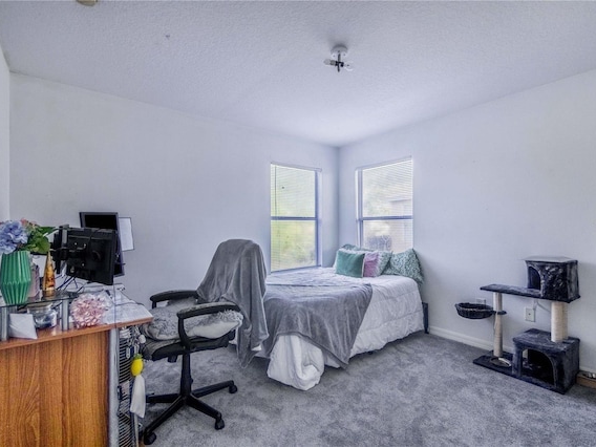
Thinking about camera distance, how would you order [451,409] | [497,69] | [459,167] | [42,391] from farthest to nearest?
[459,167] > [497,69] > [451,409] > [42,391]

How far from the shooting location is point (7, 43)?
83.3 inches

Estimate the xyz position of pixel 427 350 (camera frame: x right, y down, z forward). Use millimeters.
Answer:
(1290, 1268, 3097)

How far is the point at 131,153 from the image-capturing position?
121 inches

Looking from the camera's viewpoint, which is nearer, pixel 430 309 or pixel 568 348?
pixel 568 348

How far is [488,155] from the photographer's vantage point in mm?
3165

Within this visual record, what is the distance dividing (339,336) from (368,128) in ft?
8.53

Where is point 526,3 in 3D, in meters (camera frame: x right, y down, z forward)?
(1.30, -1.25, 1.77)

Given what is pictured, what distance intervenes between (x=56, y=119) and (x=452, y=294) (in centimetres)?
425

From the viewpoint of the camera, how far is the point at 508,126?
3014 mm

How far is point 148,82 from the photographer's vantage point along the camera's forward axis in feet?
8.85

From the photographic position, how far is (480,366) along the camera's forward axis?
2.75 metres

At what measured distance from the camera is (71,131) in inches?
109

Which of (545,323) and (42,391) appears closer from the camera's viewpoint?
(42,391)

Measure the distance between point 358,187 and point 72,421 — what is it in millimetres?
3954

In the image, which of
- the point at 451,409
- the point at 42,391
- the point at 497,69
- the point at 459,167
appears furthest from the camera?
the point at 459,167

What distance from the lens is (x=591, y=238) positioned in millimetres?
2546

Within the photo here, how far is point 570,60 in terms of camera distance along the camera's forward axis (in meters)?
2.38

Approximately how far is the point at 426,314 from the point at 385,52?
2791mm

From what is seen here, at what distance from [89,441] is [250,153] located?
3131mm

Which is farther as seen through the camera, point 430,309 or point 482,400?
point 430,309

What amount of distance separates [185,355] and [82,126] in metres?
2.28

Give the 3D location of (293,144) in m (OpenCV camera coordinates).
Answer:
(-0.07, -1.11, 4.35)
